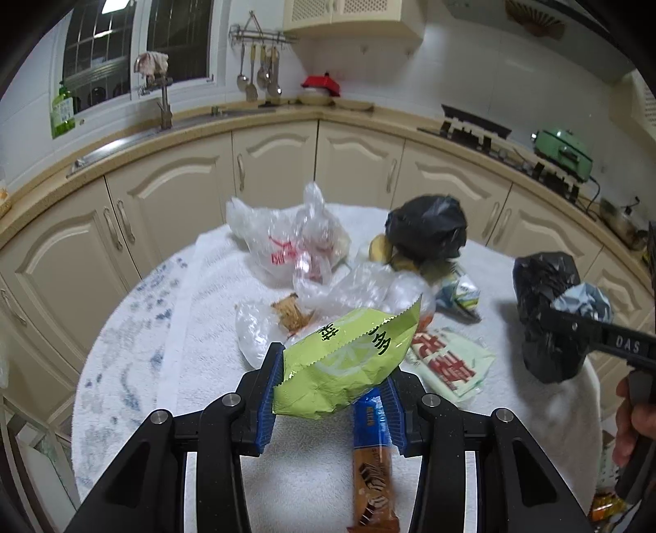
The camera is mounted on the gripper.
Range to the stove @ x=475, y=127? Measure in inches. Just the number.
25.4
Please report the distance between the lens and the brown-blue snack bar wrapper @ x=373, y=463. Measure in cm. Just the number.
12.2
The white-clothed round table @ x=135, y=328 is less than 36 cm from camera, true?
Yes.
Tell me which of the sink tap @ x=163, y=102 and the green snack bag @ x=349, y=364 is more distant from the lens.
sink tap
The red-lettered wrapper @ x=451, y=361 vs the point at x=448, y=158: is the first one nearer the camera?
Yes.
